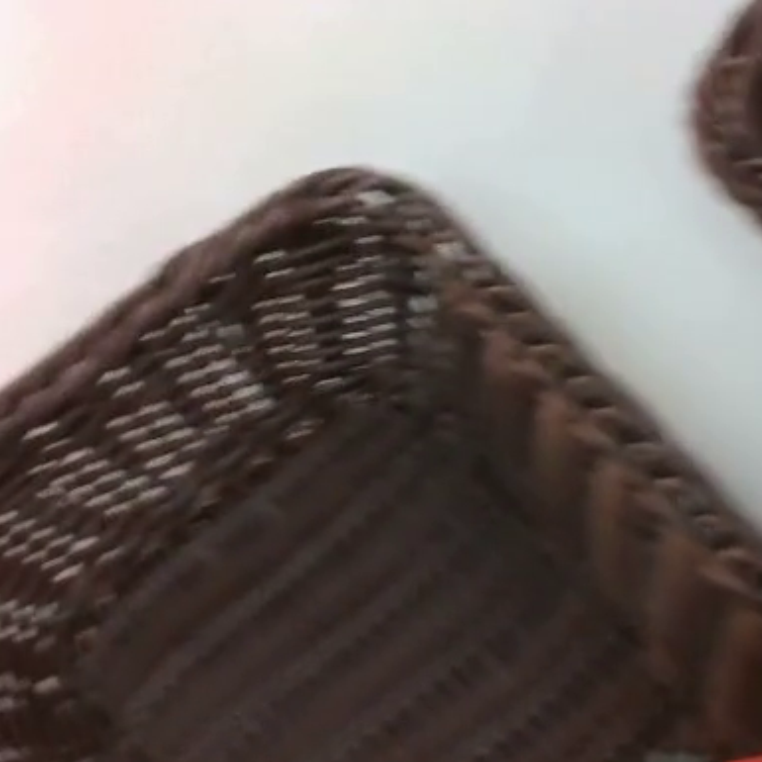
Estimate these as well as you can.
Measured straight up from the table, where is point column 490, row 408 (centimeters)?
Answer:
2.9 centimetres
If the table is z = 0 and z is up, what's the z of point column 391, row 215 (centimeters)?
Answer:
6.1 centimetres
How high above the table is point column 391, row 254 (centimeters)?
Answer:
5.3 centimetres
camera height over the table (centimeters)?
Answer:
32.0 centimetres
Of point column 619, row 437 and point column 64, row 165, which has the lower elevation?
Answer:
Point column 64, row 165
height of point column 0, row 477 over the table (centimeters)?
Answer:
5.4 centimetres
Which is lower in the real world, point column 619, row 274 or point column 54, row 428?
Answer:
Point column 619, row 274
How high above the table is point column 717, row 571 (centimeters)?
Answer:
5.8 centimetres
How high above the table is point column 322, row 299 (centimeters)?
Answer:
4.3 centimetres
